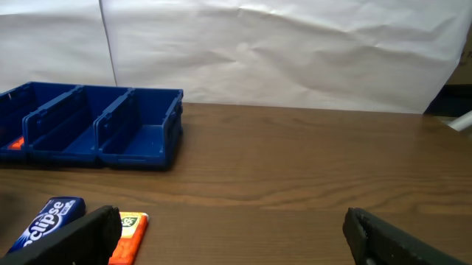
Prompt: Locate the blue pack relative to the gripper fingertips. Express the answer as x, y, z in inches on the camera axes x right, y down, z forward.
Response: [-7.8, 2.4, 6.3]

